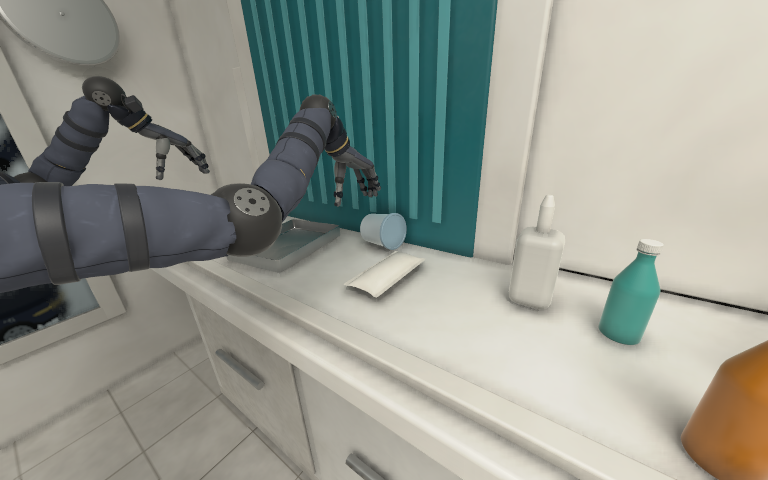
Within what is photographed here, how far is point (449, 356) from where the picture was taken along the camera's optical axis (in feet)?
1.527

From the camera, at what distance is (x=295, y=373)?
0.830 metres

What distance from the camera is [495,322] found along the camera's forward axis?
539 millimetres

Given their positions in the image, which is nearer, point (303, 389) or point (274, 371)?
point (303, 389)

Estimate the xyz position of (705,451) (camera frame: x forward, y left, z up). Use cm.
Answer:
(29.8, -34.6, -22.8)

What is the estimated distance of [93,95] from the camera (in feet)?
2.027

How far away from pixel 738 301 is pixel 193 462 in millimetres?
1802

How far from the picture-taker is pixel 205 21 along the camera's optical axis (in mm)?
1299

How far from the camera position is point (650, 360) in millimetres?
443

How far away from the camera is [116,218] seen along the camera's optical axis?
248mm

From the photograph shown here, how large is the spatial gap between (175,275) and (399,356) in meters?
0.713

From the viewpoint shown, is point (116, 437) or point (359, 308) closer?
point (359, 308)

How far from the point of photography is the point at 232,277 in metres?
0.693

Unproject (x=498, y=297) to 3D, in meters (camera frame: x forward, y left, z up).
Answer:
(0.615, -0.254, -0.128)

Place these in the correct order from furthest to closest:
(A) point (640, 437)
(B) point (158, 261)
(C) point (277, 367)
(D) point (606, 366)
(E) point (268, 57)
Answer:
(E) point (268, 57) → (C) point (277, 367) → (D) point (606, 366) → (A) point (640, 437) → (B) point (158, 261)

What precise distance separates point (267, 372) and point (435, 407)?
0.748 meters

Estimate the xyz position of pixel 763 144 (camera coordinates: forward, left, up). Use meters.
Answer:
(0.460, -0.630, 0.159)

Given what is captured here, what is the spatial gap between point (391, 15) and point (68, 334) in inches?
75.77

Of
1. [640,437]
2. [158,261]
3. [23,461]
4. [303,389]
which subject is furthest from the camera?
[23,461]

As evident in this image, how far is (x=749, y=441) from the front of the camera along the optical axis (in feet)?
0.876

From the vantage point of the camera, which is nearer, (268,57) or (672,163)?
(672,163)

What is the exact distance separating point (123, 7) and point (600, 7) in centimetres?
190.0

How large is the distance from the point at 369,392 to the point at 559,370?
29.6 centimetres
